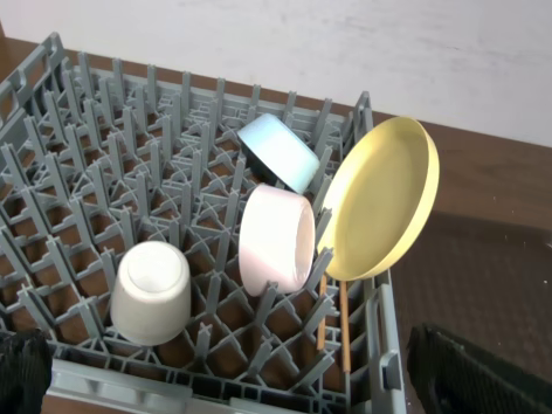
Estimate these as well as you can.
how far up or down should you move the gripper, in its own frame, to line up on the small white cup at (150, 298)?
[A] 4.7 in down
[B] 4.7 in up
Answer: [A]
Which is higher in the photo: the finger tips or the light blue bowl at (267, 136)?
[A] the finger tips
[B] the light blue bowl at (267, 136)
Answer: [B]
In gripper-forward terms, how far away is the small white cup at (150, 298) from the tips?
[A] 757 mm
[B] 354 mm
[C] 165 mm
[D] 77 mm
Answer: [C]
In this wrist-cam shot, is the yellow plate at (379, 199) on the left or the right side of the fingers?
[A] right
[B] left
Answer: [A]
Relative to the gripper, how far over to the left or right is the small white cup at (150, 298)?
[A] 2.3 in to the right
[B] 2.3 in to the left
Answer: [B]
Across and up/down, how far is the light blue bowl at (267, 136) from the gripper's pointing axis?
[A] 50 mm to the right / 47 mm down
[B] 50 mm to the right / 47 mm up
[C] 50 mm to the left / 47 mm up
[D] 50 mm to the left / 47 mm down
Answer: [A]
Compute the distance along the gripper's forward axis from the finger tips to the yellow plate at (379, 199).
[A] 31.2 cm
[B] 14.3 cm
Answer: [A]
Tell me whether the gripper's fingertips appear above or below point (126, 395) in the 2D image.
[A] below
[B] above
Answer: [B]
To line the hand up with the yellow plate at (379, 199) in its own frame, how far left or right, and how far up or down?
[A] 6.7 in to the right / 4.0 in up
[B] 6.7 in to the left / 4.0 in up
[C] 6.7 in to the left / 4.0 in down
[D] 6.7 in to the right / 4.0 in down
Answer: [D]
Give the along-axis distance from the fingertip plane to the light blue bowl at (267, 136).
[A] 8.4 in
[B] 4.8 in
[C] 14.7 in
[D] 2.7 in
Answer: [C]
